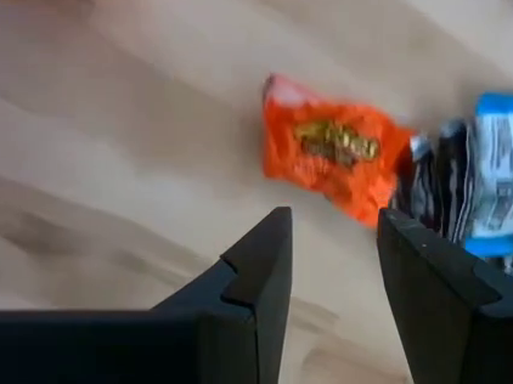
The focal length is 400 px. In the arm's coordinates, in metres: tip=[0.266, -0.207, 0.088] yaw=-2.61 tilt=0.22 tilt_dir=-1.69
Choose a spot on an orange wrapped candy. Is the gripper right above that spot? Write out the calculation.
Orange wrapped candy: pixel (328, 154)
Going straight down, the gripper lands at: (307, 171)
Offset right in the picture: about 0.010 m
Offset up in the picture: about 0.008 m
Picture right, in the arm's axes = (cos(yaw), sin(yaw)) = (cos(-2.61), sin(-2.61)) = (-0.862, -0.507)
Picture up, in the arm's axes = (-sin(yaw), cos(yaw)) = (0.507, -0.862)
Move = offset right * picture right + offset up * picture up = 0.010 * (-0.862, -0.507) + 0.008 * (0.507, -0.862) = (-0.005, -0.012) m
New position = tip + move = (0.266, -0.207) + (-0.005, -0.012) = (0.261, -0.219) m
Distance to move = sqrt((-0.005)^2 + (-0.012)^2) = 0.013 m
Lined up (within 0.02 m)? 0.013 < 0.02, so yes
